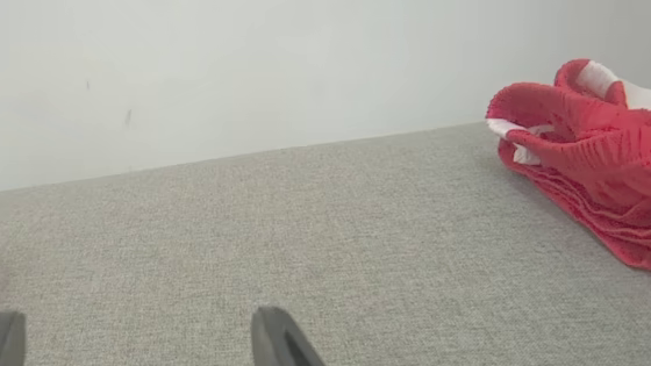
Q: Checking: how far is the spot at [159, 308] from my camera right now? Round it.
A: 10 inches
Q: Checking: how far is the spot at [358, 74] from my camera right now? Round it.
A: 23 inches
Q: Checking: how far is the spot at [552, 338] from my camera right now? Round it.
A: 9 inches
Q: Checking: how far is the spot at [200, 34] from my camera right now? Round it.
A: 22 inches
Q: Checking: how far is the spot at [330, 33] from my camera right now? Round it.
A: 22 inches
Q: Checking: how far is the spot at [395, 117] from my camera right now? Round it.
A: 24 inches
